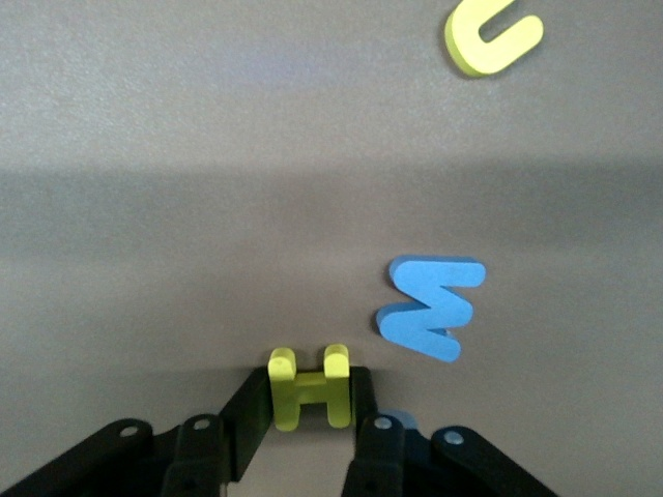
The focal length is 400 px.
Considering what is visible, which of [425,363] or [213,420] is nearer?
[213,420]

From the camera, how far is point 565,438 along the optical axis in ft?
0.541

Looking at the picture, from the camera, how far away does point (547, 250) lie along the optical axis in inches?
5.68

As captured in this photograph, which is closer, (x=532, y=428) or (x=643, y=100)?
(x=643, y=100)

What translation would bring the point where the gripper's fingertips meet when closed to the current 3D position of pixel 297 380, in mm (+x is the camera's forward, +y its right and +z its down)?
(-18, -3, -16)

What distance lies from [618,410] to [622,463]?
2.6 cm

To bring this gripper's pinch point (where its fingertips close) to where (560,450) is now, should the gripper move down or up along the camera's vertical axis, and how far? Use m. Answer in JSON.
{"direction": "down", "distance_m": 0.021}

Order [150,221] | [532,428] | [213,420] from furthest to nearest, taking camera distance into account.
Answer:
1. [532,428]
2. [150,221]
3. [213,420]

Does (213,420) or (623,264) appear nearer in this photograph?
(213,420)

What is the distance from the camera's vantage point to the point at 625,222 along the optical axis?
0.468 feet

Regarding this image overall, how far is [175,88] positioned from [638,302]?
18.2 centimetres

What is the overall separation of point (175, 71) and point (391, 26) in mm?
69

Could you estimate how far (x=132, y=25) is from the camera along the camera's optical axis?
0.122 meters

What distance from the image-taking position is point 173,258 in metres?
0.141

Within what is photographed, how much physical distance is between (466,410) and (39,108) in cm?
18.6

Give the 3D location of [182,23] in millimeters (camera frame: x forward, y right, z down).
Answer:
(122, -47, -70)

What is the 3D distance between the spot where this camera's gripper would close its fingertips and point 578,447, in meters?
0.114

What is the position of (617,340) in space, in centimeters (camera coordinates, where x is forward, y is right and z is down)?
(15.4, 11.0, 3.4)

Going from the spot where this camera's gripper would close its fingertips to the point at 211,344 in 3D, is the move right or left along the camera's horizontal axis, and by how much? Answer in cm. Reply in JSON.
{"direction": "left", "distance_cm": 3.5}

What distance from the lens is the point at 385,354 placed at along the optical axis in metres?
0.153

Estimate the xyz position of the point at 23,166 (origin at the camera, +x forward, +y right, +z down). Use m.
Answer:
(0.131, -0.103, -0.029)

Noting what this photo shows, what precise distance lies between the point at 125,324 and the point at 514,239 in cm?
14.4

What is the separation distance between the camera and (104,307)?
144 millimetres

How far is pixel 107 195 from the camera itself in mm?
134

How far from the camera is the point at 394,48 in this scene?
0.126 m

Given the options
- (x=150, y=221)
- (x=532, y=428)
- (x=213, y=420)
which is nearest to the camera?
(x=213, y=420)

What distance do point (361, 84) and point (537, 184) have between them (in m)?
0.069
